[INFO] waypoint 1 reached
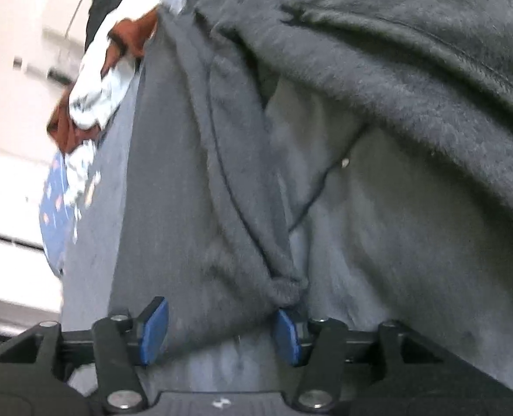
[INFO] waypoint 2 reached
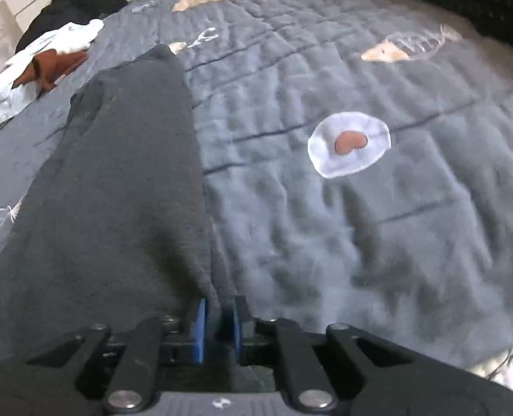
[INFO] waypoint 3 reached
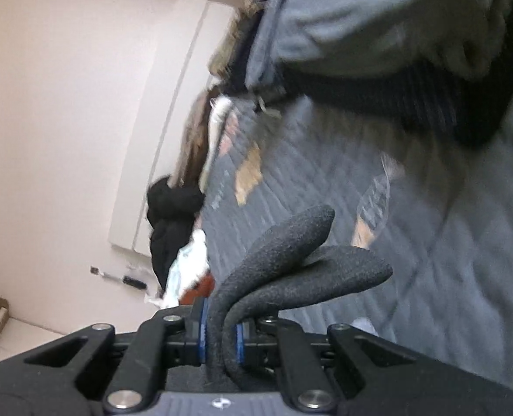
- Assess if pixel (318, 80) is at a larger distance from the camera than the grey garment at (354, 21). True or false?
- True
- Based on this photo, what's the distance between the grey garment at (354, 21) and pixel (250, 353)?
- 12.4 inches
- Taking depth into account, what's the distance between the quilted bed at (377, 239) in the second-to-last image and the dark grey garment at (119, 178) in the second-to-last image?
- 6.8 inches
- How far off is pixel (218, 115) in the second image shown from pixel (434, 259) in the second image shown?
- 8.4 inches
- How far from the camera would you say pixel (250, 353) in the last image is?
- 3.4 inches
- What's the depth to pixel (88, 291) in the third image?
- 82.2 inches
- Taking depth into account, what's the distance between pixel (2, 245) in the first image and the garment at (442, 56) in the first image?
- 84.3 inches
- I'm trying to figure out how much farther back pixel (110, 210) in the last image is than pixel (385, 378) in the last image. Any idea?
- 71.8 inches
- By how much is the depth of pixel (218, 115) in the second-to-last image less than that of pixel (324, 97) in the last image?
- 7.4 inches
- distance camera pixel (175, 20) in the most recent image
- 59.4 inches
